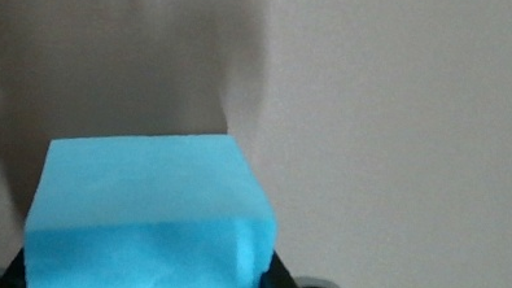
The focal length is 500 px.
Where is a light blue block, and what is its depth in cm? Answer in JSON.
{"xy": [149, 231], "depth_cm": 11.6}
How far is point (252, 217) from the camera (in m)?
0.121
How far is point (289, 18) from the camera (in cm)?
16.4
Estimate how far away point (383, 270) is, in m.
0.216
